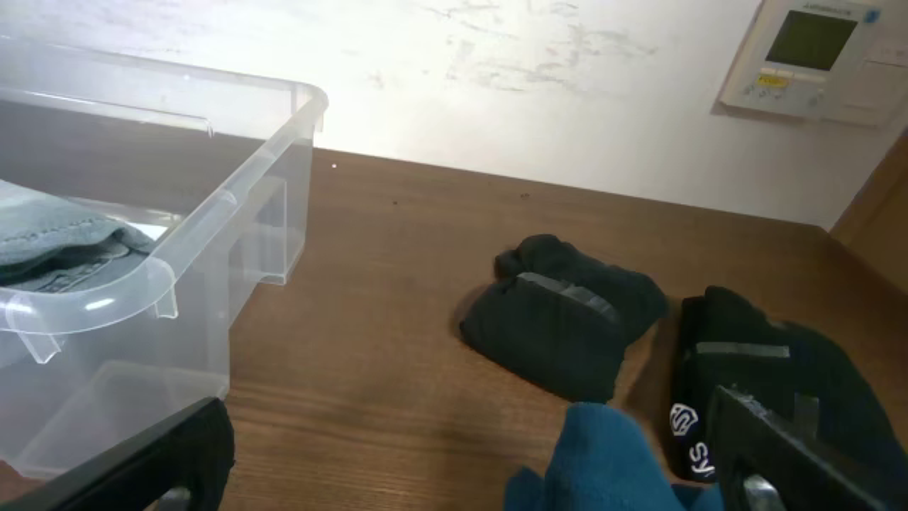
[request] how much to nudge the hand left or right for the blue garment at [603, 474]
(Unit: mm) Number only. Count right as positive.
[reply] +53
[request] In the wrist-mounted camera's picture, how far above or below the tool's aim does the blue garment at [603, 474] appear in mm? Number only. Use signs: + is down.
[reply] +63
[request] How much further along its pointing direction must the tool tip go to reach the level of the blue garment at [603, 474] in mm? Number only.
[reply] 40
